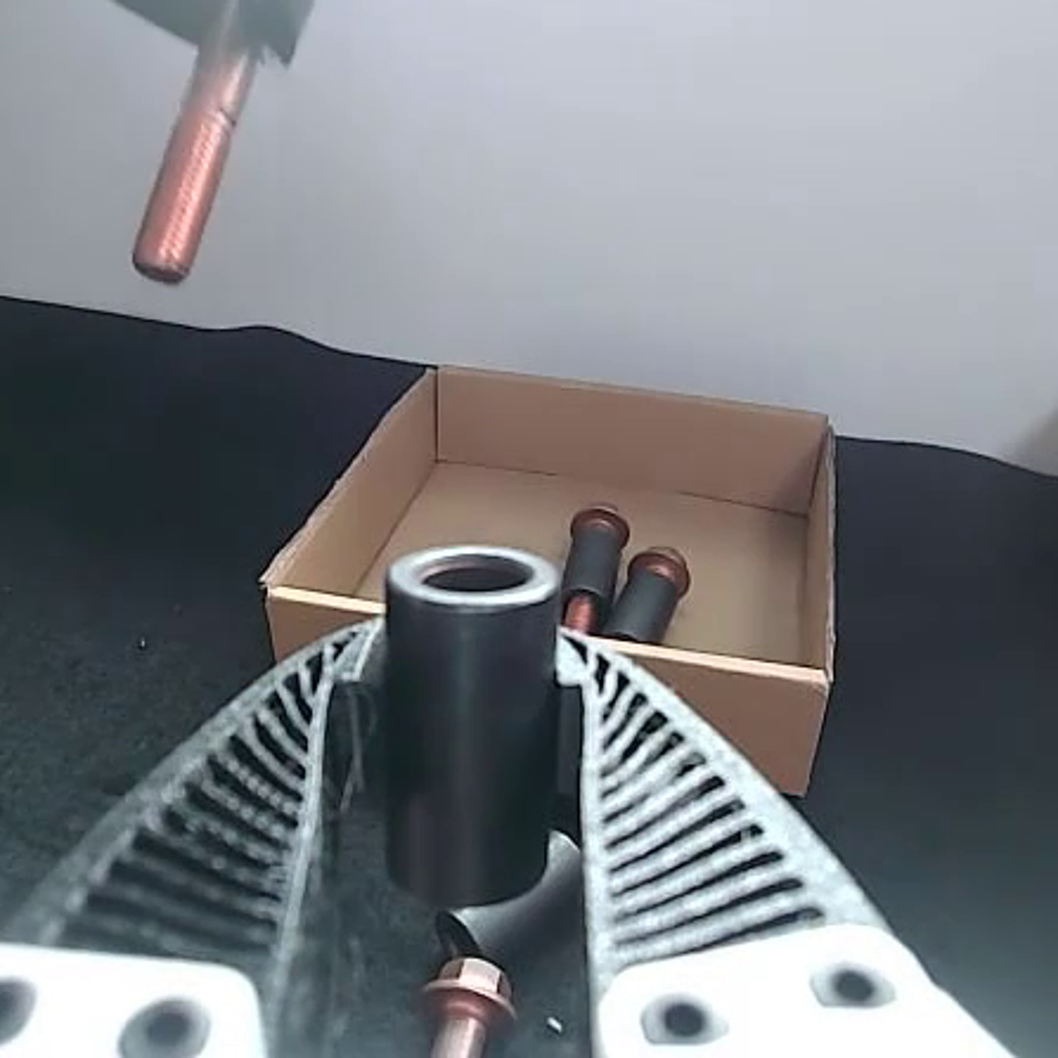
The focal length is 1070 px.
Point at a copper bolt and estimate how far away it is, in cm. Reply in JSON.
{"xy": [469, 997], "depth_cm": 22.6}
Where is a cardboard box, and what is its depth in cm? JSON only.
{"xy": [486, 455], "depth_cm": 43.3}
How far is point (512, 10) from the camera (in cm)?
43.4
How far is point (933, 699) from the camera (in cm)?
32.4
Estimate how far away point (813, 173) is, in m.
0.424
